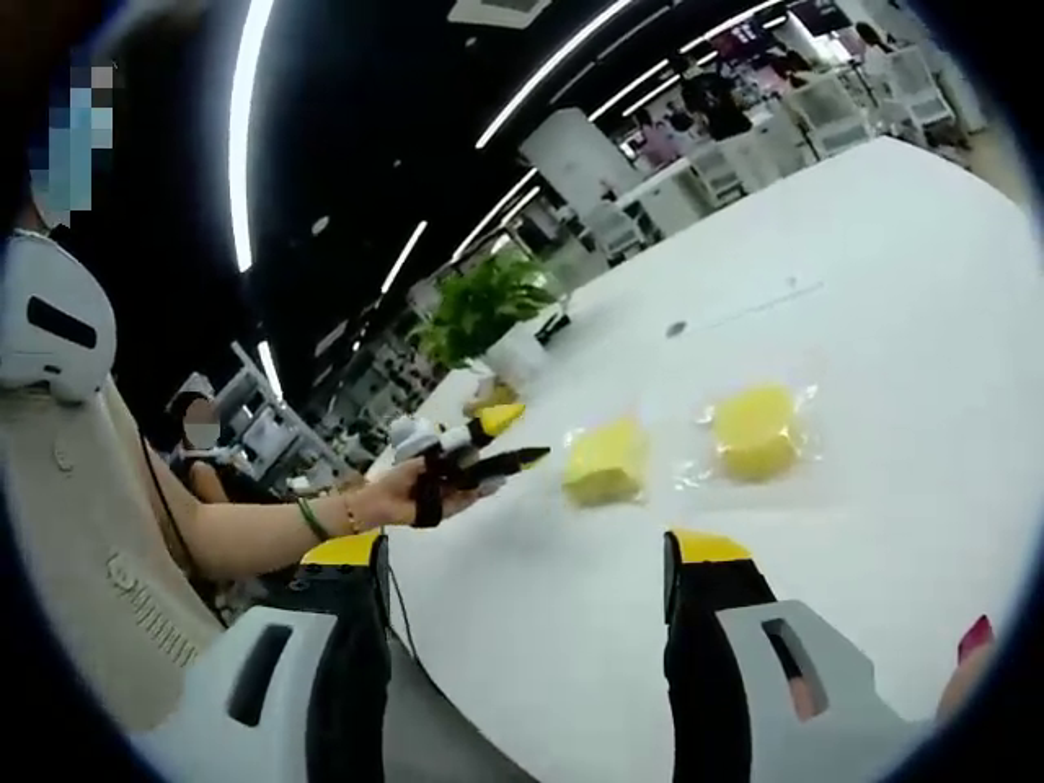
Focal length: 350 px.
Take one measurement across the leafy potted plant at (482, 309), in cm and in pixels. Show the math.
Real size ≈ 27.2 cm
Edges: (441, 285), (535, 341)
Size in the image = √((535 - 441)² + (341 - 285)²) = 109 px
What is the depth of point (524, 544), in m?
0.40
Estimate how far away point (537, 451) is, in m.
0.42
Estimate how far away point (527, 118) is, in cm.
421.9
